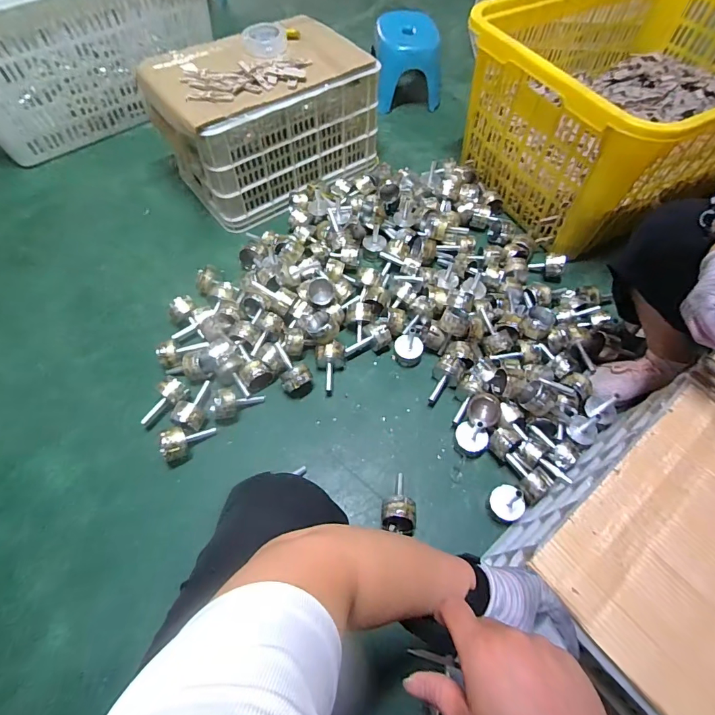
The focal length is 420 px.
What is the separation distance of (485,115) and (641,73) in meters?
0.725

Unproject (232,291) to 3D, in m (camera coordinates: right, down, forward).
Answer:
(-0.308, -0.164, 1.037)

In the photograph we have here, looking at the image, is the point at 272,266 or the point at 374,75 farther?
the point at 374,75

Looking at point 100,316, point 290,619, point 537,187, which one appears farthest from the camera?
point 537,187

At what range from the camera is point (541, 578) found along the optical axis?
48.2 cm

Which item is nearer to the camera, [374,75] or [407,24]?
[374,75]

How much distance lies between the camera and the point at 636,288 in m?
0.759

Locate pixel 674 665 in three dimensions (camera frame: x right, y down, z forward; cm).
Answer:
(33.6, 32.6, 44.6)

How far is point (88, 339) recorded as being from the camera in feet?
3.294

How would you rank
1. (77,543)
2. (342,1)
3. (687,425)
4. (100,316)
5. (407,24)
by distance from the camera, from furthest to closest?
(342,1) → (407,24) → (100,316) → (77,543) → (687,425)

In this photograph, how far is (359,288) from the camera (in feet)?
3.525

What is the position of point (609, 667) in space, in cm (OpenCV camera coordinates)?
(26.9, 33.1, 44.9)

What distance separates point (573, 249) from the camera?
112.6 centimetres

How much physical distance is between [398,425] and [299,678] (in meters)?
0.710

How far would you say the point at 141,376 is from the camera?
936 millimetres

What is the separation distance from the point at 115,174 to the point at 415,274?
1031 mm

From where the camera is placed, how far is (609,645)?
1.486ft

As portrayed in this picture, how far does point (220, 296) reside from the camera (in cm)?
102.5

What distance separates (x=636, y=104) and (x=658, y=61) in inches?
11.20

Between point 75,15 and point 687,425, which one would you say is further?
point 75,15

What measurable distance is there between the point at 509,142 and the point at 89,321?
118.5 cm

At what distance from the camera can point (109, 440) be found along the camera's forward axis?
888 millimetres

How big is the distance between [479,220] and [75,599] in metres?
1.282
